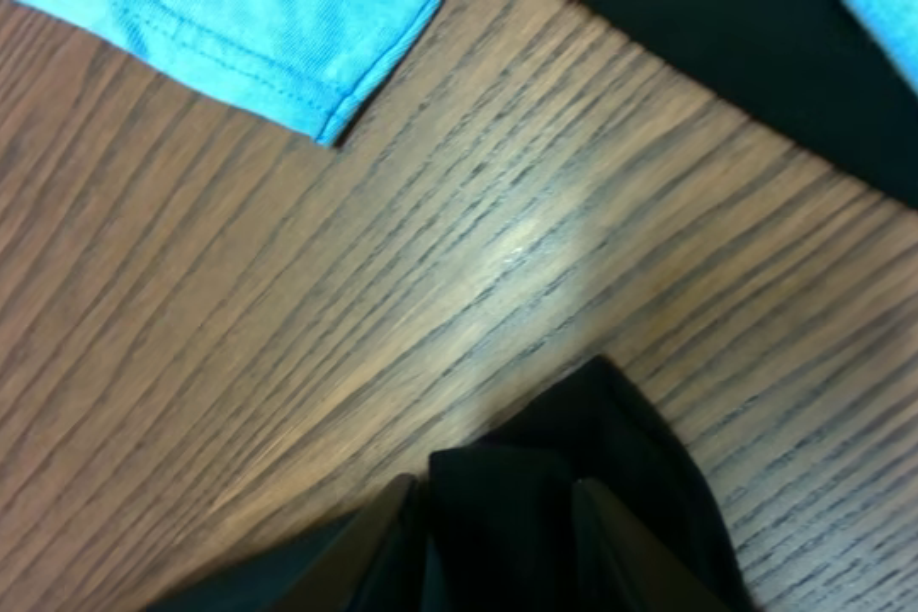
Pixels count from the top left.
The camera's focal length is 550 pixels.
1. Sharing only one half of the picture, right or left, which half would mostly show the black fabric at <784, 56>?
right
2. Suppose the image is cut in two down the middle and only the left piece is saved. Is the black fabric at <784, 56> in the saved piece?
no
